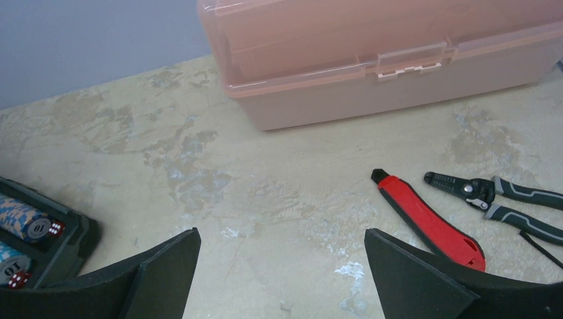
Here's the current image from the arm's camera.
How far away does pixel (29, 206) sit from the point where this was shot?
about 39.0 centimeters
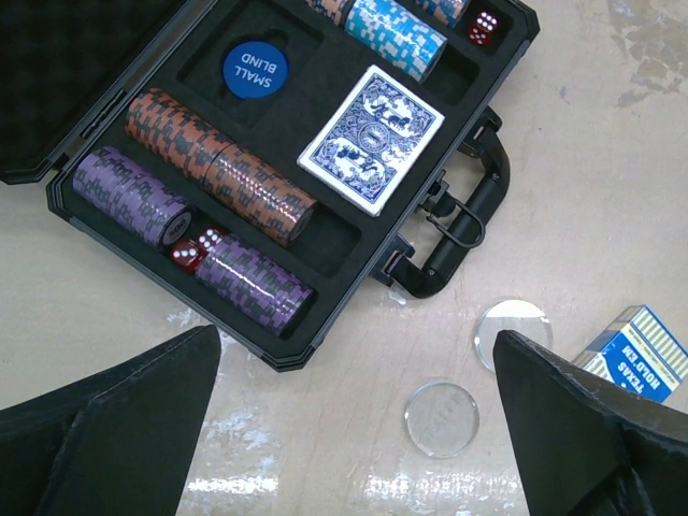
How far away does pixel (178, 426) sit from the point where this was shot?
about 12.0 centimeters
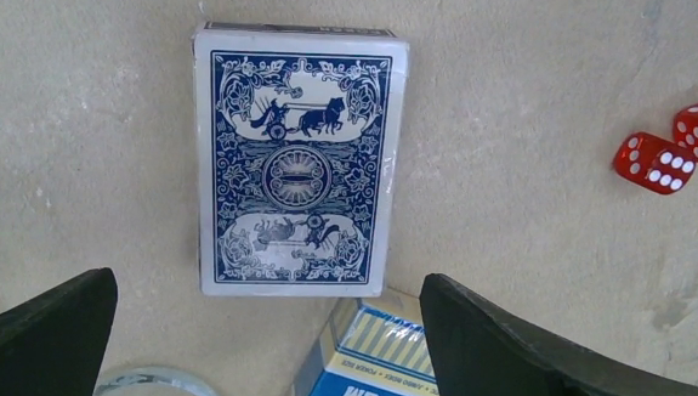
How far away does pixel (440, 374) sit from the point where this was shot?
about 13.4 centimeters
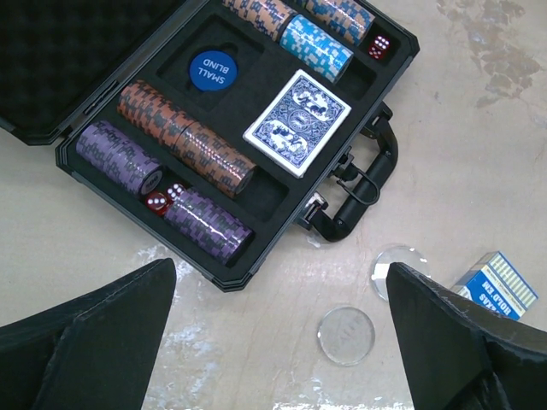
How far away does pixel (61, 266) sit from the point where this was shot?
about 37.2 centimeters
